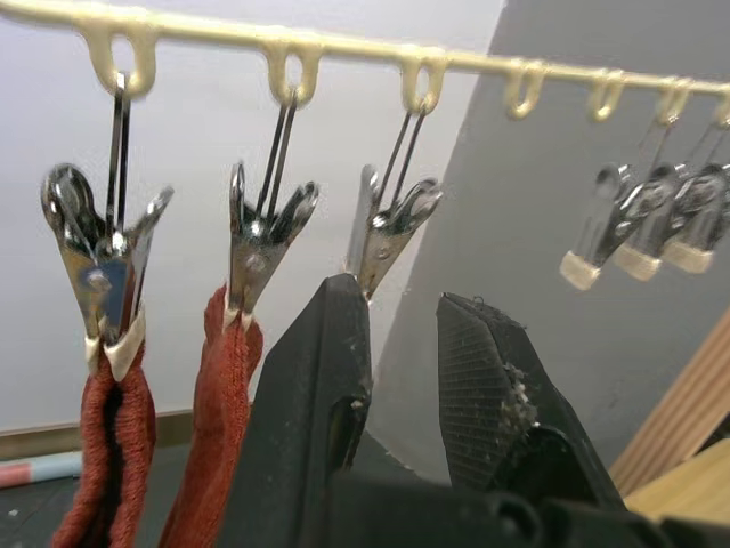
Input: Tell me the depth offset from pixel x=463, y=465 to pixel x=631, y=450. Measure in millimetres. No need to be exact. Spell it out.
Output: Four hundred twenty-seven millimetres.
Input: When you look at this photo, can you tell me which of the two, pixel x=337, y=49 or pixel x=518, y=379, is positioned farther away from the camera that took it?
Output: Pixel x=337, y=49.
Input: i need the depth for pixel x=520, y=426
Measure in millimetres. No need to be exact. Spell it out.
Output: Sixty-four millimetres.
Input: How far off is pixel x=286, y=385 from whoever took this picture in millimetres? No need to be exact. Spell it out.
Output: Sixty-seven millimetres.
Input: What's the depth of pixel x=471, y=405 in this frame in millimetres? No need to be exact. Spell it out.
Output: Seventy-eight millimetres.
